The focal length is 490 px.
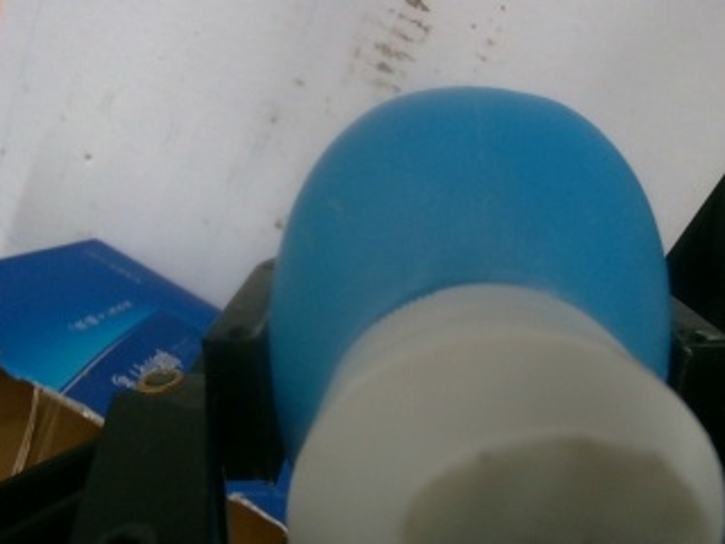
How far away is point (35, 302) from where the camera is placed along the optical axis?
29.6 centimetres

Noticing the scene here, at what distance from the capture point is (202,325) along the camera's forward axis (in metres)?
0.366

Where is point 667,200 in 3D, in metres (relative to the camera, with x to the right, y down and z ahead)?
(0.213, -0.050, 0.331)

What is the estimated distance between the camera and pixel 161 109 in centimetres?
36.7

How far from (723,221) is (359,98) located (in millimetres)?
364

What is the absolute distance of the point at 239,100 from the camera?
0.357 m

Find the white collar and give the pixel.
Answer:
(501,431)

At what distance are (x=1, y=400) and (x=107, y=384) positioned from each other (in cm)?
13.8

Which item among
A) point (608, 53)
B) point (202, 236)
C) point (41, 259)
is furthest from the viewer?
point (202, 236)

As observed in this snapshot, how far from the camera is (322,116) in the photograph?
0.350 metres

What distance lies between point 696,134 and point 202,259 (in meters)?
0.367

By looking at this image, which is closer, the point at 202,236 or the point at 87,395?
the point at 87,395

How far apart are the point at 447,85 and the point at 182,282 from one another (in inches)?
9.86

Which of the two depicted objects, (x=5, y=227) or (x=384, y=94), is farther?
(x=5, y=227)

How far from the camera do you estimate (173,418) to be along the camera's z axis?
3.02 inches

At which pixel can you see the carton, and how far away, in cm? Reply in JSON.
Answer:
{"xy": [57, 316], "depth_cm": 29.6}

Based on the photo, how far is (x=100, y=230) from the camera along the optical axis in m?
0.398

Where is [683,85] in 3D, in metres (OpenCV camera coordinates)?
(0.212, -0.124, 0.311)

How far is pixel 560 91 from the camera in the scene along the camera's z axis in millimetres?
323
